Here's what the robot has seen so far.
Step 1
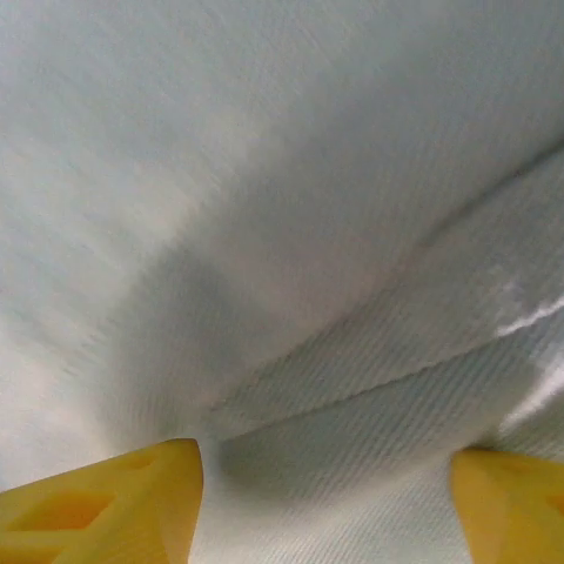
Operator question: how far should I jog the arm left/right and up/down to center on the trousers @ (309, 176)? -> 4 mm left and 57 mm up
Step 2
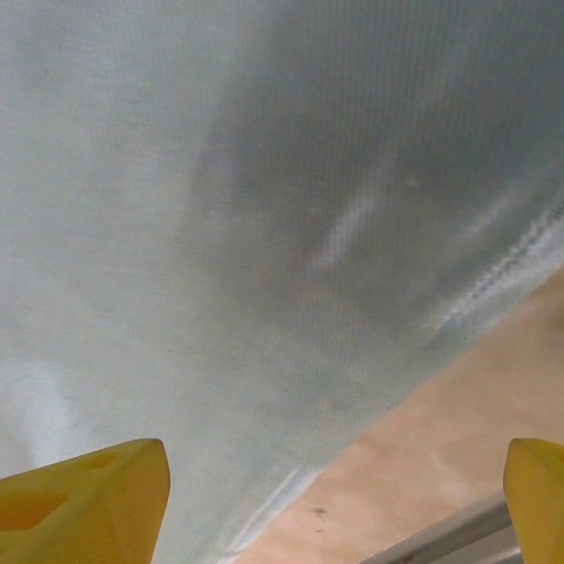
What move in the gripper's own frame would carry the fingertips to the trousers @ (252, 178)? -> 19 mm left, 49 mm up and 35 mm forward
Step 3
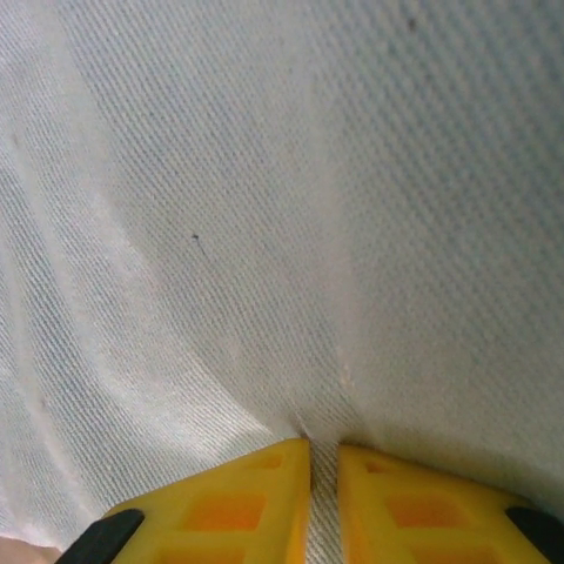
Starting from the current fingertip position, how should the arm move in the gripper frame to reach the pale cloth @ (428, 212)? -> 11 mm right, 56 mm up and 15 mm back
